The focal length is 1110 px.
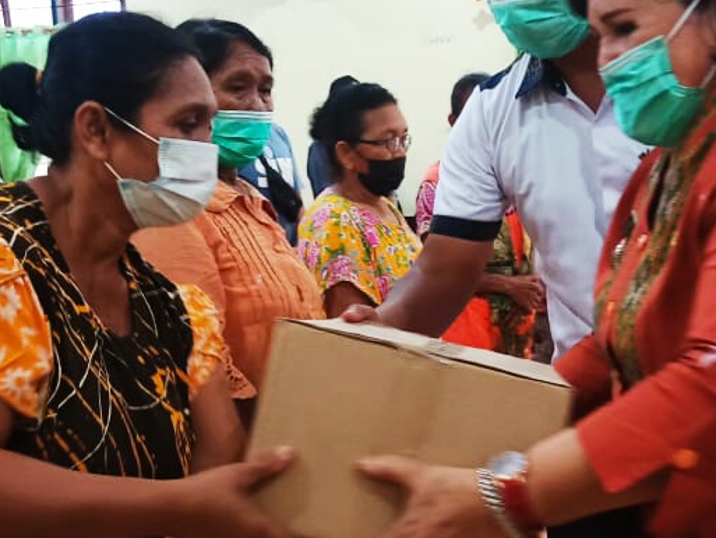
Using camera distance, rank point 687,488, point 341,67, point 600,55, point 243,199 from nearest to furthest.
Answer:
point 687,488
point 600,55
point 243,199
point 341,67

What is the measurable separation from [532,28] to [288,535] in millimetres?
913

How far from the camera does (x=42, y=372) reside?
3.72 ft

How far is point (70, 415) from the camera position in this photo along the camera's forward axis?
3.88 ft

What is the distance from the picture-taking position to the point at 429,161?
21.7ft

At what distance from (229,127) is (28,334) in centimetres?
110

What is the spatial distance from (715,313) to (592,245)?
0.85 metres

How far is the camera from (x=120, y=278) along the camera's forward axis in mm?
1389

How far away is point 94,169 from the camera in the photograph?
132 cm

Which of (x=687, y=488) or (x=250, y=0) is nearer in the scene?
(x=687, y=488)

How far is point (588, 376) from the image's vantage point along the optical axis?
1.40 meters

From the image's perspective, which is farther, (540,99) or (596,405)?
(540,99)

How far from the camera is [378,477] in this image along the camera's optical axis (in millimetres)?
1134

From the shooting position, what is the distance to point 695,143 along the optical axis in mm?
1166

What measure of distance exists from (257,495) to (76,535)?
0.19 m

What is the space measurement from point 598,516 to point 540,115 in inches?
27.3

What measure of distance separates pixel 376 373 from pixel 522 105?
2.84 ft

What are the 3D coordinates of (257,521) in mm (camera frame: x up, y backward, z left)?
(-266, -1160, 105)

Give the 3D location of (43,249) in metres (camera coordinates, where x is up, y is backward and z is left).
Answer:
(0.02, -1.22, 0.34)

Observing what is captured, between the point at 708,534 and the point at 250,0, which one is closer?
the point at 708,534

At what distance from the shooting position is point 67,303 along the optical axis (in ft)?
4.01

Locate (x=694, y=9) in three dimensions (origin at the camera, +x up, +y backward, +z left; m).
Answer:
(0.27, -1.13, -0.35)

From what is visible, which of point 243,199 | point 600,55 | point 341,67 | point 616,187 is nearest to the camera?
point 600,55
